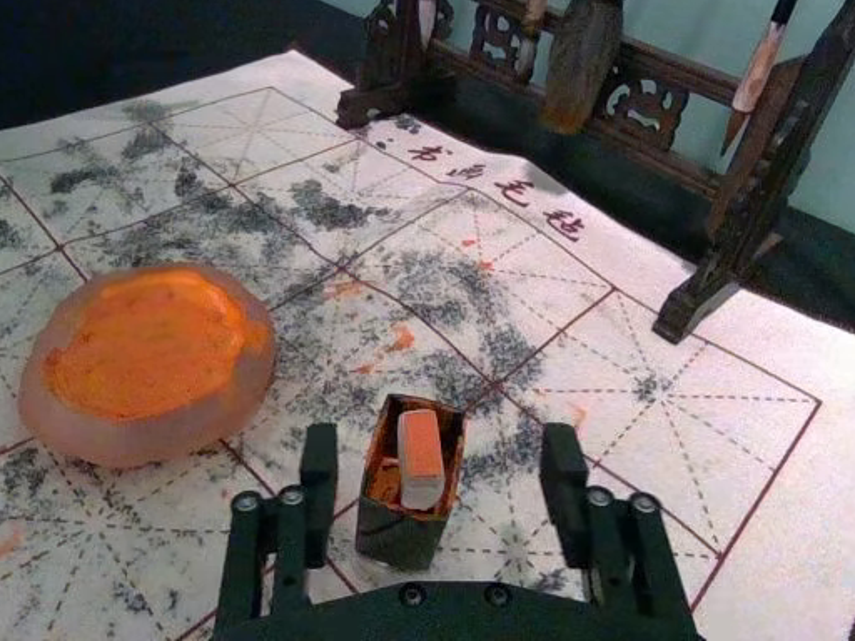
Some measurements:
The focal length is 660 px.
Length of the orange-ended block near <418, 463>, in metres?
0.029 m.
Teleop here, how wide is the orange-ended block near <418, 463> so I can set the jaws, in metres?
0.012 m.
